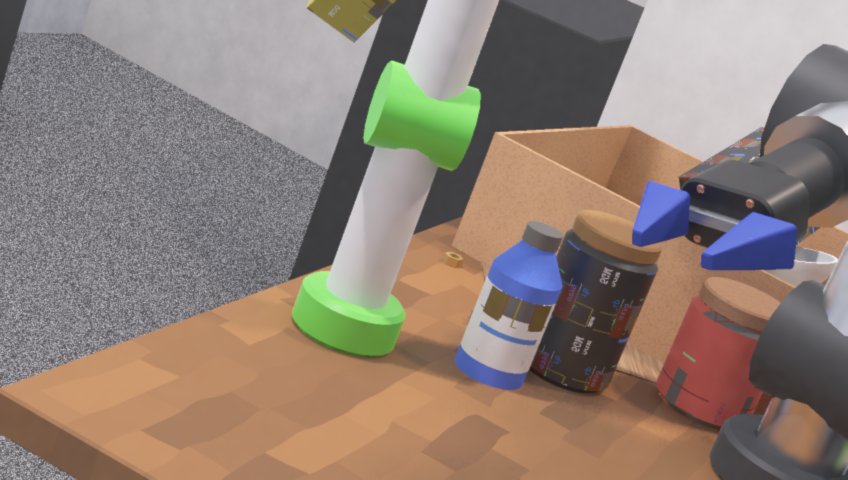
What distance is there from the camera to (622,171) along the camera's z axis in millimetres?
1856

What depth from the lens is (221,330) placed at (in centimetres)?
124.9

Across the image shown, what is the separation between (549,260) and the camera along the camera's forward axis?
51.82 inches

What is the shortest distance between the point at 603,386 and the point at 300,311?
0.880 feet

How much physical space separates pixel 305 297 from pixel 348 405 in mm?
123

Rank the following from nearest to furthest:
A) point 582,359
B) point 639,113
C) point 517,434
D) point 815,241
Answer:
point 517,434
point 582,359
point 815,241
point 639,113

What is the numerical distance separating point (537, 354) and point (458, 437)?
18.2 cm

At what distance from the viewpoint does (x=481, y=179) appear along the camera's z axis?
1610 millimetres

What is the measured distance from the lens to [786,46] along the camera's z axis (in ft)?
6.574

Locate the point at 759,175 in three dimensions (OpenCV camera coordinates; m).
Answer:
(0.200, -0.038, 1.007)

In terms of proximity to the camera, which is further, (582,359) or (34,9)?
(34,9)

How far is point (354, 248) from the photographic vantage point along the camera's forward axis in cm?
128.3

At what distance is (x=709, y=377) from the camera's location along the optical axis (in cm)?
139.6

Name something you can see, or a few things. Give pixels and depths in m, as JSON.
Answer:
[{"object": "nut", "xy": [453, 259], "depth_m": 1.571}]

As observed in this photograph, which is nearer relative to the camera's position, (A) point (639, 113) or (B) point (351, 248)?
(B) point (351, 248)

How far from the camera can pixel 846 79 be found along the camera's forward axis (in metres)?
1.088

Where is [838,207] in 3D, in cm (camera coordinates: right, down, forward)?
(26.1, -2.0, 106.4)

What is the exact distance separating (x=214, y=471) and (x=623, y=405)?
459mm
